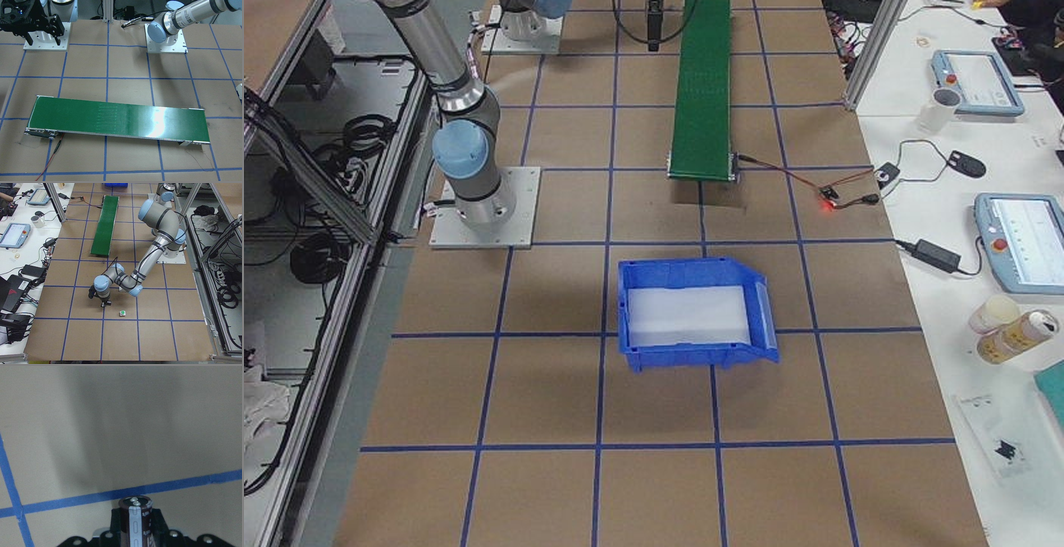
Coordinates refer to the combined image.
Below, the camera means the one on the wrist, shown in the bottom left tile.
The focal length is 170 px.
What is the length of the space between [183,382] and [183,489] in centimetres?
10.6

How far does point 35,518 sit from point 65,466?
0.07m

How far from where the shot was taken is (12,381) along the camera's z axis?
0.17 meters

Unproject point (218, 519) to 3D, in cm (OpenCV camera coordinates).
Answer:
(10.4, 6.9, 18.9)

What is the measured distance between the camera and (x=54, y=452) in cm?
17.8

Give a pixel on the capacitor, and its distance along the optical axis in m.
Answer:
[136, 516], 0.143 m

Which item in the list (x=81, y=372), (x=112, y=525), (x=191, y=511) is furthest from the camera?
(x=191, y=511)

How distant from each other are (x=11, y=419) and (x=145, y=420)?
0.13 m

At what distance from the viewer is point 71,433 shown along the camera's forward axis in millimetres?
174

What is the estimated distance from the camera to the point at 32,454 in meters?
0.18

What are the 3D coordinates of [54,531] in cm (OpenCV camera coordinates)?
(-7.5, 8.3, 19.2)

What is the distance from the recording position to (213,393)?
0.536 feet

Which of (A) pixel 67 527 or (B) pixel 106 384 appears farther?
(A) pixel 67 527

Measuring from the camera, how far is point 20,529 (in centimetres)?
19.3

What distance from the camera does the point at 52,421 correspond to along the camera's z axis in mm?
173

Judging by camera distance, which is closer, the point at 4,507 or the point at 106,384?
the point at 106,384

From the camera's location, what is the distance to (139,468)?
17.8 centimetres

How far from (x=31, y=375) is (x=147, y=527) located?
175 millimetres
